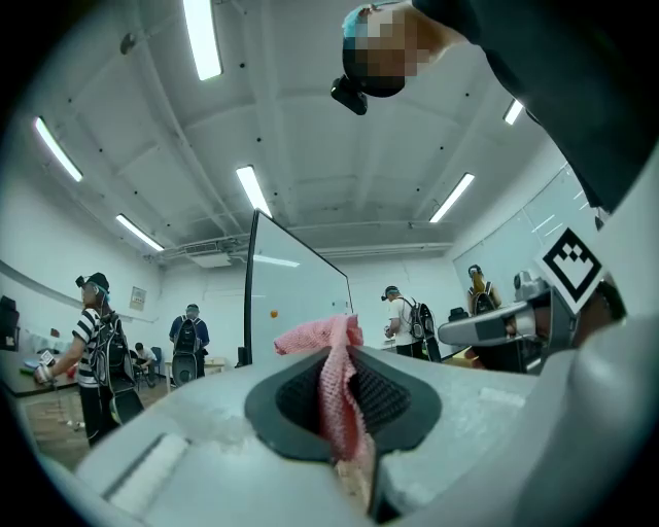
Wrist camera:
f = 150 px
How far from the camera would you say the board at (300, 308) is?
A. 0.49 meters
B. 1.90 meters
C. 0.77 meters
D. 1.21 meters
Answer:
C. 0.77 meters
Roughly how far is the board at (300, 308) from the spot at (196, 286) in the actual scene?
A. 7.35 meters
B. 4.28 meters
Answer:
B. 4.28 meters
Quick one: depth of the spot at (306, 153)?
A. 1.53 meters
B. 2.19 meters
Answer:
B. 2.19 meters
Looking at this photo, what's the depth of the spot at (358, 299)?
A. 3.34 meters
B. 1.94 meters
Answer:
A. 3.34 meters
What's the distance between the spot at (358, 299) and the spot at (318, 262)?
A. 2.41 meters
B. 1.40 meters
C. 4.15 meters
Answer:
A. 2.41 meters
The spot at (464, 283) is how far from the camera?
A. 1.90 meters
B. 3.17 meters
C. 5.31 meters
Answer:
B. 3.17 meters
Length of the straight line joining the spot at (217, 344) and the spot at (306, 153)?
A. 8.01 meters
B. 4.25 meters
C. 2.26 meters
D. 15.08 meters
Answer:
B. 4.25 meters
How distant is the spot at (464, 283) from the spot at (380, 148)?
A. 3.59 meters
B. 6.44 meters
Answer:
A. 3.59 meters
